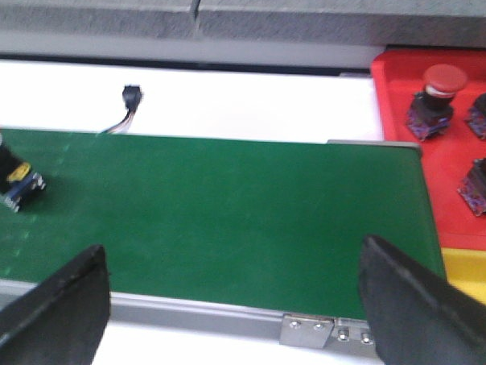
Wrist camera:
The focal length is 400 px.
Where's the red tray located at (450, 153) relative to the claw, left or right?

Right

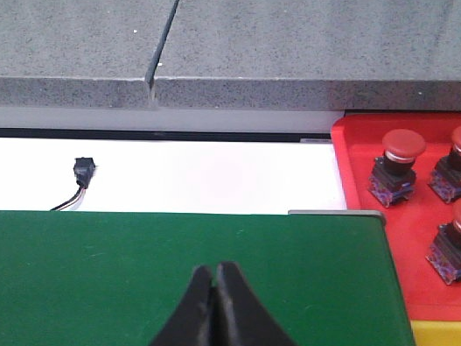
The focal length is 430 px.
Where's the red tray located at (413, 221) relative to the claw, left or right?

Right

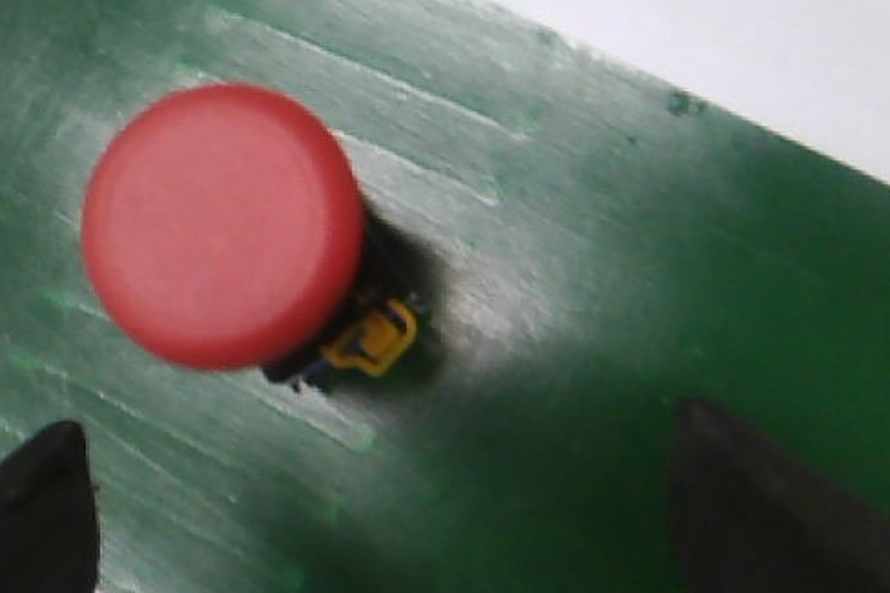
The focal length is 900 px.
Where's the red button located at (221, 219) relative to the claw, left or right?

Left

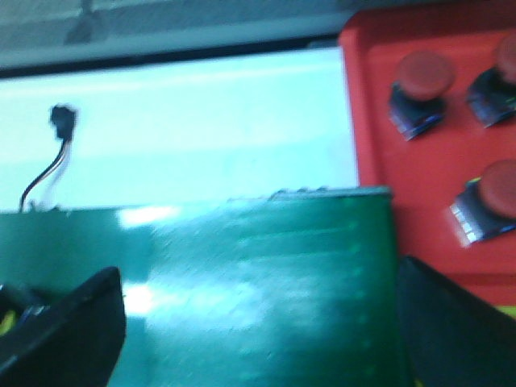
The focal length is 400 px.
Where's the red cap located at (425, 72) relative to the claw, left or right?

Right

